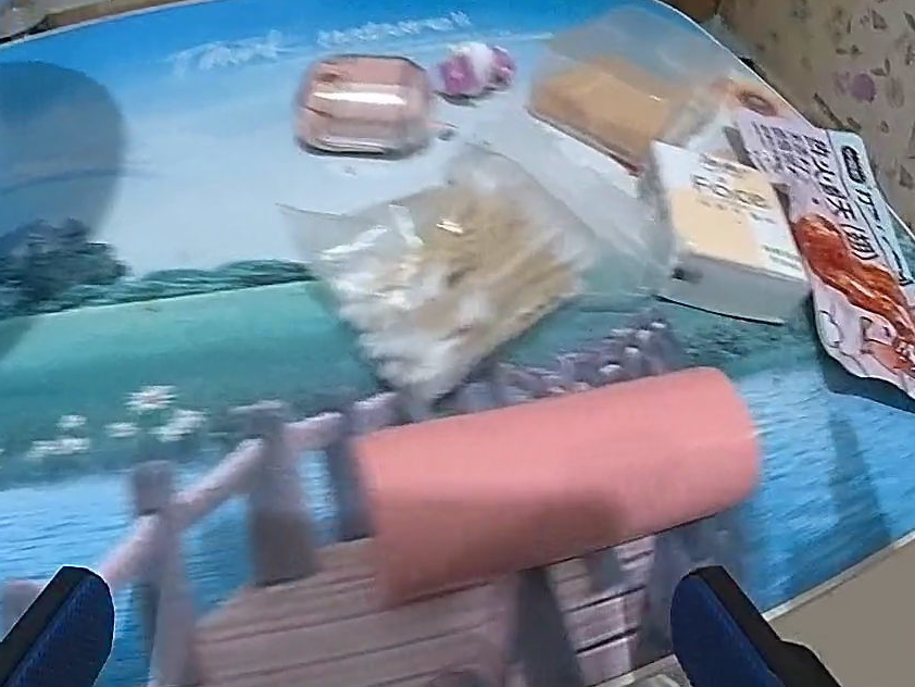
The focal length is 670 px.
To touch the pink roll at (475, 497), would the camera have to travel farther than the small toy at (475, 70) is from it? Answer in JSON.
Answer: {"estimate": "no"}
From the camera's view, to catch the small toy at (475, 70) before it topples sideways into the snack packet at (879, 325), put the support on its left or right side? Answer in JSON.
Answer: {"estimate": "right"}
A person stands opposite the camera, facing it. Is 'reach right from the pink roll at (475, 497)' the right advice for getting the snack packet at (879, 325)? Answer in JSON.
Answer: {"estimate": "no"}
Assuming the small toy at (475, 70) and the pink roll at (475, 497) were identical in real size, which would cover fewer pixels, the pink roll at (475, 497) or the small toy at (475, 70)? Answer in JSON.
Answer: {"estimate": "the small toy"}
